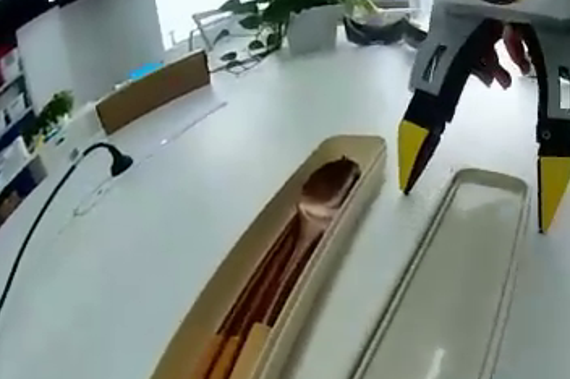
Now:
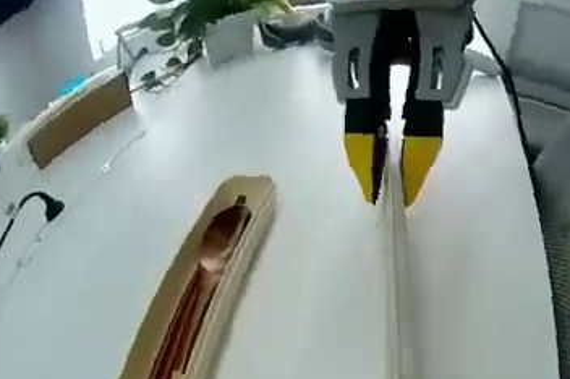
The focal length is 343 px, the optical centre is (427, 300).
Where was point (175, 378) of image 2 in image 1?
[256, 331]
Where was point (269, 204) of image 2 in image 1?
[379, 166]
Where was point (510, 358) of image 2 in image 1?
out of view
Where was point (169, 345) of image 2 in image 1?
[250, 294]
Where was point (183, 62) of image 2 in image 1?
[264, 49]
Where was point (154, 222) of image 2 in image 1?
[238, 178]
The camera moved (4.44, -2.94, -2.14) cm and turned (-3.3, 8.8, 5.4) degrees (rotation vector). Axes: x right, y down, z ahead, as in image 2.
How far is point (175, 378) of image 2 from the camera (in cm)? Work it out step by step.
Match in image 1: (256, 331)
Lens distortion: too large to triangulate
Depth ≈ 15.2 cm
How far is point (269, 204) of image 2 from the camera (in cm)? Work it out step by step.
Match in image 1: (379, 166)
Lens distortion: too large to triangulate
Depth ≈ 23.5 cm
